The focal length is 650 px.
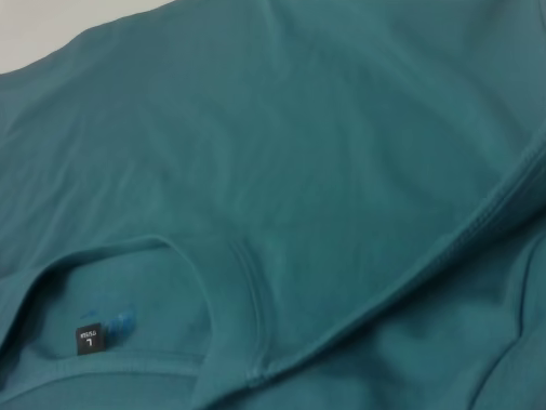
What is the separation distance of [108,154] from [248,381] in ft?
0.777

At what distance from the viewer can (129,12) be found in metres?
0.604

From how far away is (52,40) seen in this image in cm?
65.5

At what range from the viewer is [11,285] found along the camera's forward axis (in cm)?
41.8

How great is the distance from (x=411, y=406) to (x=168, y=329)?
13.4 centimetres

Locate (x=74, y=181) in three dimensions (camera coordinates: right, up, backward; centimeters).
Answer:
(-13.7, 1.6, -46.1)

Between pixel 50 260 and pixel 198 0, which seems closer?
pixel 50 260

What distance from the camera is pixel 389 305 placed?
10.37 inches

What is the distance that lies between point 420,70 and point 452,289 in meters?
0.139

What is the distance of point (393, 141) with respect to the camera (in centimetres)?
32.7

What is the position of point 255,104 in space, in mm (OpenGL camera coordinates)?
(-11, 63, -410)

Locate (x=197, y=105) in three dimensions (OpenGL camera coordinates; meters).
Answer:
(-0.051, 0.067, -0.444)

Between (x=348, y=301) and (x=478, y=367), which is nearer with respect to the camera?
(x=478, y=367)

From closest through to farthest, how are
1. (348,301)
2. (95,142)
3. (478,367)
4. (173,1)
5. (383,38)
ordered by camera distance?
(478,367) → (348,301) → (383,38) → (95,142) → (173,1)

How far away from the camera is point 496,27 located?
34.1cm

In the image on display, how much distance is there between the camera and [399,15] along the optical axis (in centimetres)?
38.5

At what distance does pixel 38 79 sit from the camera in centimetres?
60.6

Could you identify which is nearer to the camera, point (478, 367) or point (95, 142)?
point (478, 367)

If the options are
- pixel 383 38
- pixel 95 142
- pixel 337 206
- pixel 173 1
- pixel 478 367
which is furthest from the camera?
pixel 173 1

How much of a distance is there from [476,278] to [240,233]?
0.429ft

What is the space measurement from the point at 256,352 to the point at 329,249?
5.8cm

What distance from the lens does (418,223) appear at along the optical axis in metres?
0.286

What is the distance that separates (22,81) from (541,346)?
53.7cm
